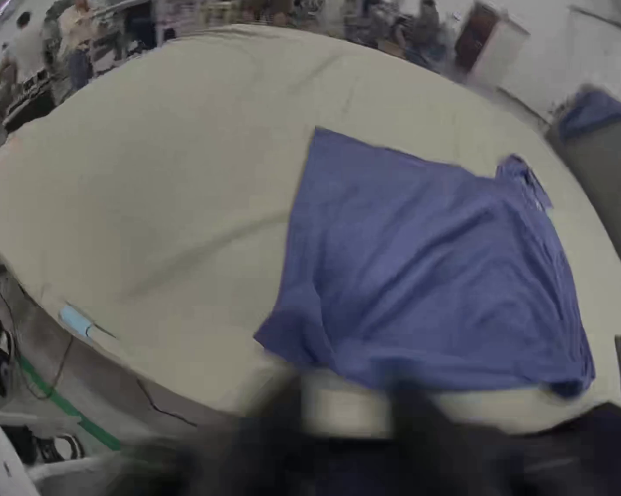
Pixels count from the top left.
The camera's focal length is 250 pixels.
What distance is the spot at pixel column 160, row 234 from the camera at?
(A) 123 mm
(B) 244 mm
B

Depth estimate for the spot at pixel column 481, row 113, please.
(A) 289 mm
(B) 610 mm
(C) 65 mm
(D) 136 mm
B

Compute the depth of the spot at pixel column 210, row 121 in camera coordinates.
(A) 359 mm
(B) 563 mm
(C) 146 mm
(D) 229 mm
A

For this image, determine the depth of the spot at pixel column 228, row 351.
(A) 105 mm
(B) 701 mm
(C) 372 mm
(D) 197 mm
D

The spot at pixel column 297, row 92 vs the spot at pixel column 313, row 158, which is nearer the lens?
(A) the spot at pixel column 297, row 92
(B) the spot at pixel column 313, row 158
B

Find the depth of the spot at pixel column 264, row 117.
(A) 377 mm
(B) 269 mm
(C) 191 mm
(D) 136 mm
A

